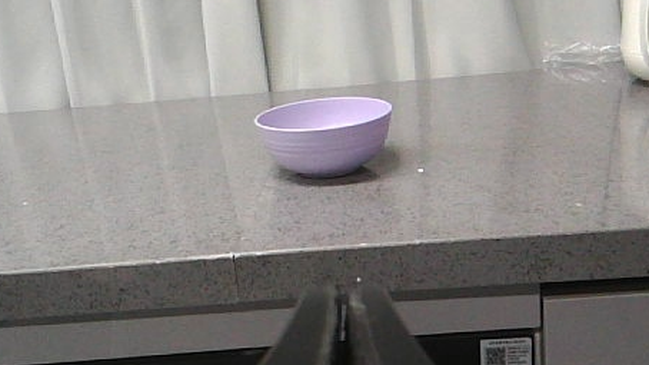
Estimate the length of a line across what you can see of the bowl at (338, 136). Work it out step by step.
Real size ≈ 11.3 cm
Endpoints: (263, 140), (386, 134)
Size in the image = sqrt((386 - 263)^2 + (140 - 134)^2) = 123 px
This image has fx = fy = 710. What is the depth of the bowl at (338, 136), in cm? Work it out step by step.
Distance = focal length * real size / size in the image = 710 * 11.3 / 123 = 65.2 cm
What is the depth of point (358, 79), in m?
1.13
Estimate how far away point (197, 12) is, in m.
1.12
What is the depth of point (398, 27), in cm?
111.1
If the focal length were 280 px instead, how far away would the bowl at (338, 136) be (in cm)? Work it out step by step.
Distance = focal length * real size / size in the image = 280 * 11.3 / 123 = 25.7 cm
